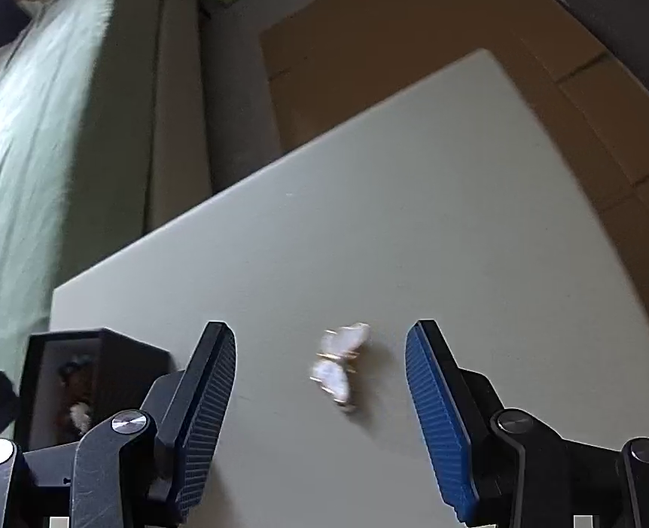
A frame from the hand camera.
1. Which is closer to the camera if you compare the box at (100, 376) and the green bed at (10, 188)?
The box.
2. Please compute the straight-line distance between the box at (100, 376) and the green bed at (10, 188). Use cm.
55.2 centimeters.
3. Is the point at (158, 210) farther from the camera than the butterfly brooch at (339, 367), or is it the other way around?
The point at (158, 210).
4. Please compare the point at (507, 36) and the point at (35, 175) and say which is nearer to the camera.
The point at (35, 175).
5. Estimate the camera's range to the point at (278, 260). Use cm.
28.1 centimeters.
